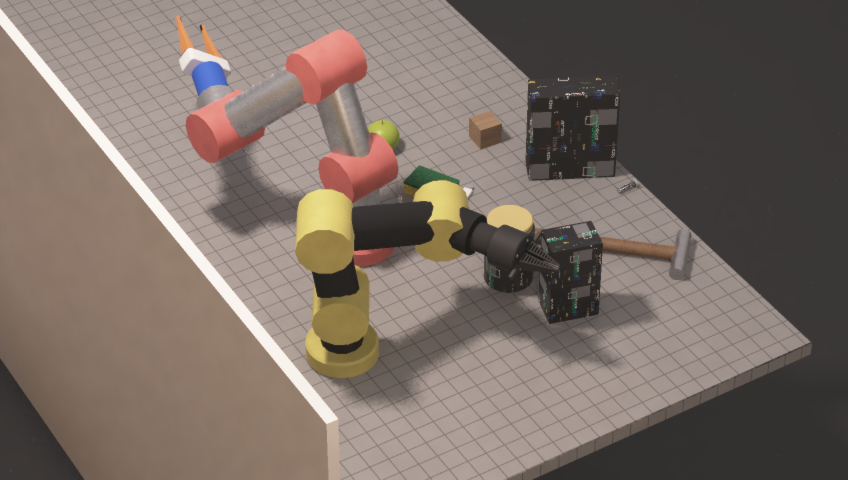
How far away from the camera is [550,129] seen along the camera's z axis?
14.612ft

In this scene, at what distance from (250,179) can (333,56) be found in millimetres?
453

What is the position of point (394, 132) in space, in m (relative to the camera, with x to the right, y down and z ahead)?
(-0.055, -0.201, 4.563)

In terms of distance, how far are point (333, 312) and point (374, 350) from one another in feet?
0.432

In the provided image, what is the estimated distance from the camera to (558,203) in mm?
4480

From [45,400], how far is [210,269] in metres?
1.284

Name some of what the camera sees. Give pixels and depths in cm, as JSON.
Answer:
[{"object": "box", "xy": [573, 274], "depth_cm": 417.0}]

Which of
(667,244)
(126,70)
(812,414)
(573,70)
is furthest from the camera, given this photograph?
(573,70)

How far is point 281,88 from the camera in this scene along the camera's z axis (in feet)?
13.816

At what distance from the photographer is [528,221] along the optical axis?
4.227m

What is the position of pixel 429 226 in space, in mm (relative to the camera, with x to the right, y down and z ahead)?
(9, -23, 4085)

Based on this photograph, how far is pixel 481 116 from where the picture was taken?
4.604m

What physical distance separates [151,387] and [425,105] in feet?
2.622

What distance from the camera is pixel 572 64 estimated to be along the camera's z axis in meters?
6.074

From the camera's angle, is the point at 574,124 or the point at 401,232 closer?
the point at 401,232

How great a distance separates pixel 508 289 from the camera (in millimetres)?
4280

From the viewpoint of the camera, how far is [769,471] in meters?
5.009

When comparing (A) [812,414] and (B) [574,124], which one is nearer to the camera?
(B) [574,124]
